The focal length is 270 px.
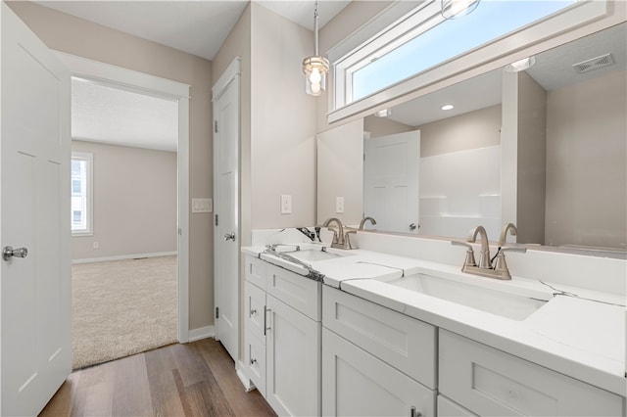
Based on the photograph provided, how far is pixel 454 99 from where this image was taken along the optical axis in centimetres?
126

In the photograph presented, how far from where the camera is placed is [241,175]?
184 centimetres

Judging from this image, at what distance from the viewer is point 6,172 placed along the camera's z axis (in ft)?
4.00

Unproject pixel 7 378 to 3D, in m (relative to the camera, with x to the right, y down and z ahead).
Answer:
(-1.38, 0.77, 1.22)

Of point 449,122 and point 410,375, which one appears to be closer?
point 410,375

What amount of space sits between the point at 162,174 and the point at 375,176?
237 inches

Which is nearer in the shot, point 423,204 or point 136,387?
point 423,204

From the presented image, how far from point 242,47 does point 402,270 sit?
5.86 ft

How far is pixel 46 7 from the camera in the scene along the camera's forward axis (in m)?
1.81

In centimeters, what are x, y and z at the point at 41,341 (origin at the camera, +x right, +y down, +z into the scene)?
(-150, 73, 149)

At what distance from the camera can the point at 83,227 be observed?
5.39 meters

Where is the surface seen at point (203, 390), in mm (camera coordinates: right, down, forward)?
(-695, 1147, 1704)

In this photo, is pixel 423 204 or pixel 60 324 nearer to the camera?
pixel 423 204

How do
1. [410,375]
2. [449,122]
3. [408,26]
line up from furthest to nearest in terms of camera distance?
[408,26] → [449,122] → [410,375]

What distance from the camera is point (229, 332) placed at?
2094mm

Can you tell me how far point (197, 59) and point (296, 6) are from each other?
1.12 metres

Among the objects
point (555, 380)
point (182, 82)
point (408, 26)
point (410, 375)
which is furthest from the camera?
point (182, 82)

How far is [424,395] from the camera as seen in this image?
27.3 inches

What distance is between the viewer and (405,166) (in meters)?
1.48

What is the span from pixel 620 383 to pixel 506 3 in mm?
1385

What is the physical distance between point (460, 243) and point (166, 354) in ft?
7.43

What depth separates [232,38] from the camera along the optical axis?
204cm

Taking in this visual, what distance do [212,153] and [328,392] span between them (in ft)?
6.91
